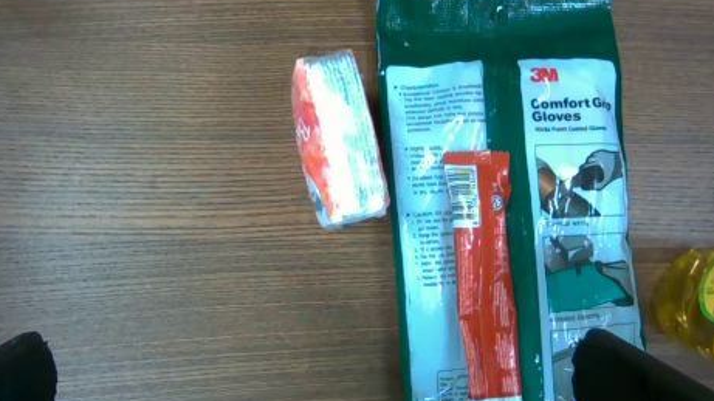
Q1. Where's the pale green plastic packet relative to the claw, left or right? Answer in JSON.
A1. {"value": "right"}

Q2. what is distance of the pale green plastic packet to the camera
Measure in millimetres. Answer in JSON.
A2. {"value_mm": 264}

